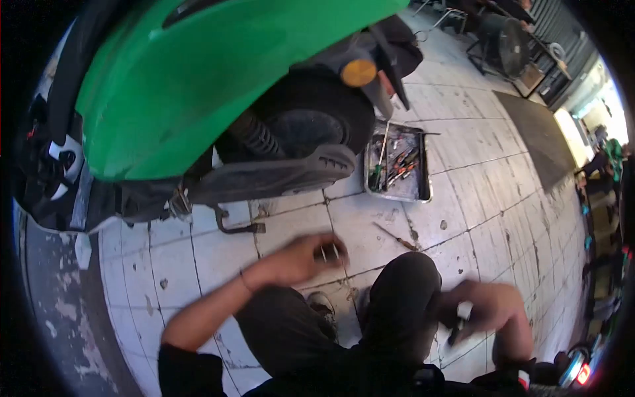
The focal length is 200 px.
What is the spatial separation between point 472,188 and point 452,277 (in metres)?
0.453

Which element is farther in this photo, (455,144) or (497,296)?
(455,144)

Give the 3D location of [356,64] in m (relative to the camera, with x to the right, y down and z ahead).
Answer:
(0.045, -0.208, 0.244)

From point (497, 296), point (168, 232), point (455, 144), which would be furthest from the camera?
point (455, 144)

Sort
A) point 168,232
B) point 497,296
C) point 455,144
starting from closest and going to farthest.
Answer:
point 497,296
point 168,232
point 455,144

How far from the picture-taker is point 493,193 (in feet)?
2.679

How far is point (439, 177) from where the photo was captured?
81.7 centimetres

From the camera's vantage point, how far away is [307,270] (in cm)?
26.4

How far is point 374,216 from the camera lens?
769mm

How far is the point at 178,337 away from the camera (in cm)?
23.5

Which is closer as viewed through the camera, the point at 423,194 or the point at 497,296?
the point at 497,296

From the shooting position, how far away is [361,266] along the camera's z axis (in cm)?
72.2

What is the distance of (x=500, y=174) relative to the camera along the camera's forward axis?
2.813 feet

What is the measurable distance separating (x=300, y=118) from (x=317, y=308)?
1.844 ft

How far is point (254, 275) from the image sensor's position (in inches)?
9.70

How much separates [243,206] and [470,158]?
3.720ft

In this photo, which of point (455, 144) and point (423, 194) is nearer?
point (423, 194)

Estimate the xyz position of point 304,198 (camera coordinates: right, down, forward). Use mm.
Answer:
(-81, -31, 776)

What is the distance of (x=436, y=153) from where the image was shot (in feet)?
2.773

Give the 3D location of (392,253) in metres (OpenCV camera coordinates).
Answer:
(0.257, 0.181, 0.735)

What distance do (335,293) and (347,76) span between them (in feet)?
2.190

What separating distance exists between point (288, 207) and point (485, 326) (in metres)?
0.715

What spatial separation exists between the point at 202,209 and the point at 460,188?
117.5cm
